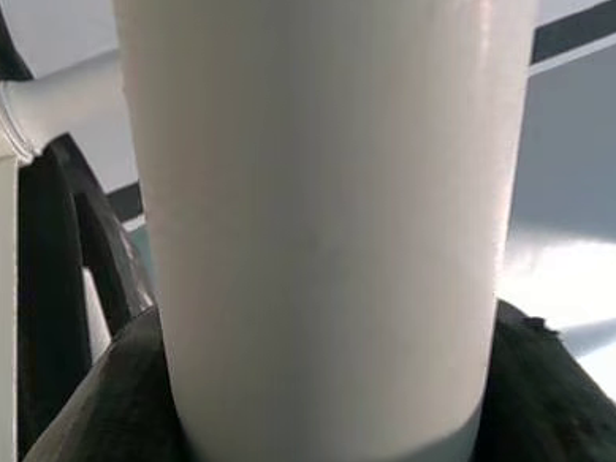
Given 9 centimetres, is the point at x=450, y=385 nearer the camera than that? Yep
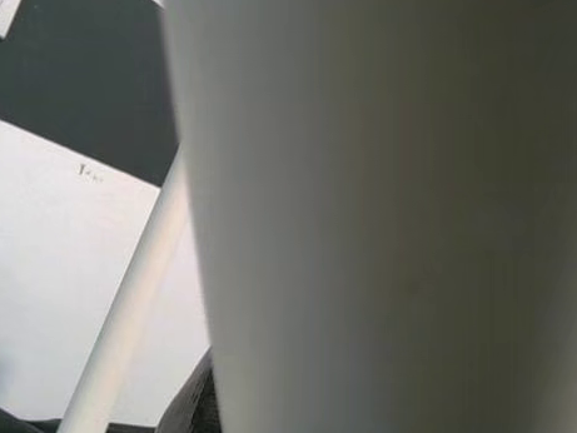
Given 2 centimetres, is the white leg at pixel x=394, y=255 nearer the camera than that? Nope
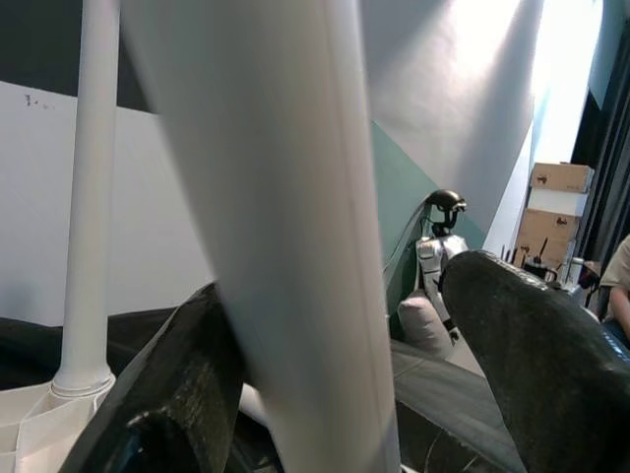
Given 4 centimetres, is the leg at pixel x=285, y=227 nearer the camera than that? Nope
